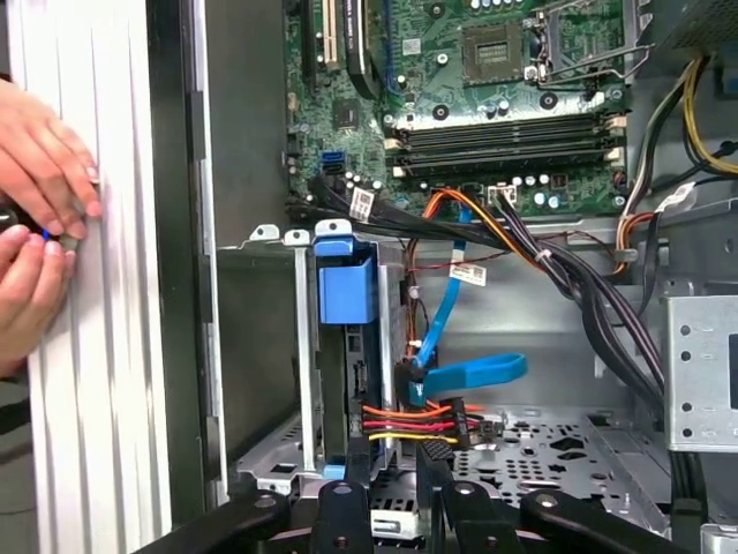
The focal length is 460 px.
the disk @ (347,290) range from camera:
21.1 centimetres
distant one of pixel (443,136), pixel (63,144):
pixel (63,144)
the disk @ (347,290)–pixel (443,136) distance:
17.3 centimetres
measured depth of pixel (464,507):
10.6 centimetres
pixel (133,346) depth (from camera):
42.4 centimetres
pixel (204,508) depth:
21.4 centimetres
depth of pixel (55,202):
40.4 centimetres
